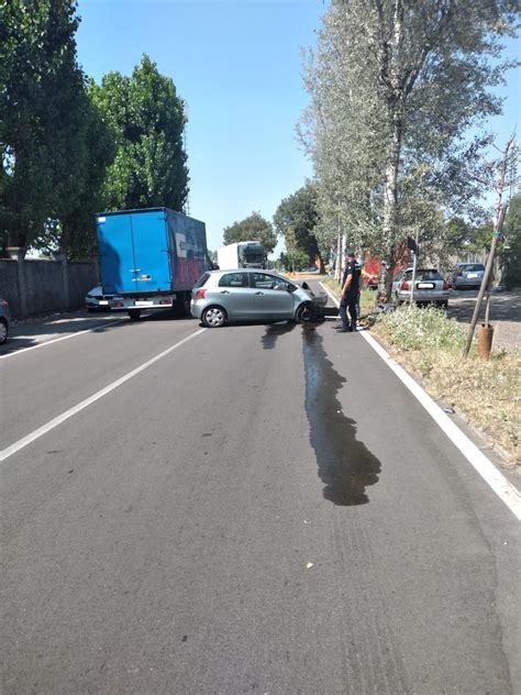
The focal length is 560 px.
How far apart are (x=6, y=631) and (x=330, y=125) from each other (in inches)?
866

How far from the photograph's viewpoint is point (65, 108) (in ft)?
66.6

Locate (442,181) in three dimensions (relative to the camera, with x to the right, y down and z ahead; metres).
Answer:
(4.67, -4.24, 14.31)

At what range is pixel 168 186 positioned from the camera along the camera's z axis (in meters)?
32.9

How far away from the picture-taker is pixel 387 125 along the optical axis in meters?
13.6

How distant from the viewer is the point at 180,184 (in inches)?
1358

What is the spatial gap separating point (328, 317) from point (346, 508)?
1297 centimetres

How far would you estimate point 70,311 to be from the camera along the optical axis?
2498 cm

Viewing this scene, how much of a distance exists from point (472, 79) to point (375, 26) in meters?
2.81

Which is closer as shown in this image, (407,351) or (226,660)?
(226,660)

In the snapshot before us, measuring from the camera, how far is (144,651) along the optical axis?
258 cm

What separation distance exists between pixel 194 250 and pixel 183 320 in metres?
3.88

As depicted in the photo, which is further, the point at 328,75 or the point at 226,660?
the point at 328,75

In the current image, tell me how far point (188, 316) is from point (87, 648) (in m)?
17.3

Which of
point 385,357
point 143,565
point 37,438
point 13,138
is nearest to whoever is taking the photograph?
point 143,565

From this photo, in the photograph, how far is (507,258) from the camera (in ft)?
93.4

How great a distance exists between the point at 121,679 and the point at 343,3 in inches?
610

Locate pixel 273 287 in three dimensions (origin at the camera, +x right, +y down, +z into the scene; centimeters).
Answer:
(34, -162, 1509)

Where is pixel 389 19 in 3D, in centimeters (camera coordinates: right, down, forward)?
(308, -782, 1330)

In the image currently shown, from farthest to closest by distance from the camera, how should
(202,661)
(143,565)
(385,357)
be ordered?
(385,357), (143,565), (202,661)

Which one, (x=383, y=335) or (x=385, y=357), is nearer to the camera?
(x=385, y=357)

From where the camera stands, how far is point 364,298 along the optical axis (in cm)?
2044

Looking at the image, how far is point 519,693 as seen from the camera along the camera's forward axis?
230 cm
